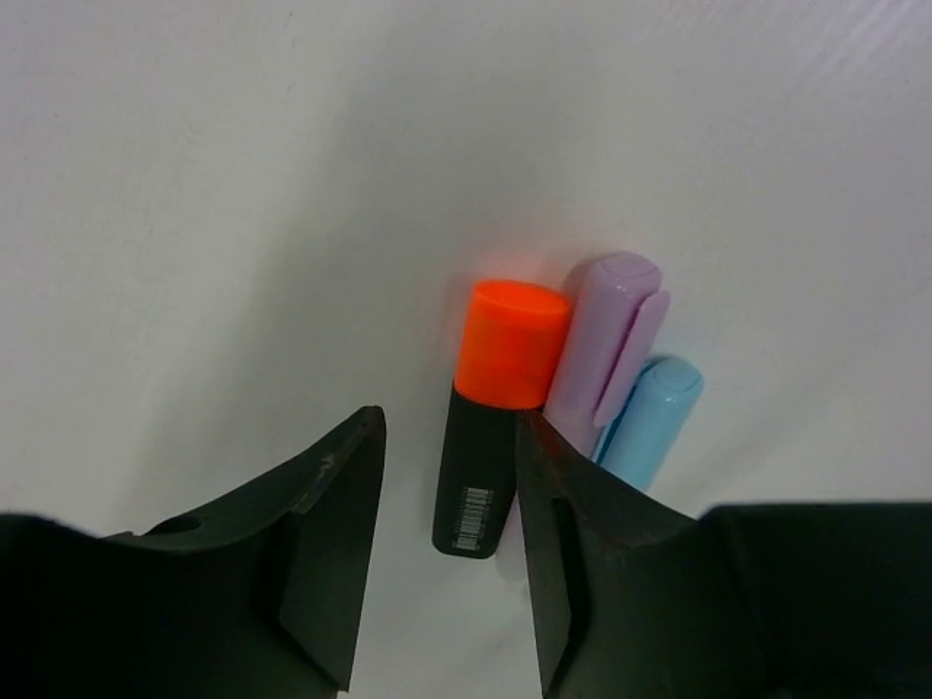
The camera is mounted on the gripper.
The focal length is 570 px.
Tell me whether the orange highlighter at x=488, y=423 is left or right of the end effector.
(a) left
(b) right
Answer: (b)
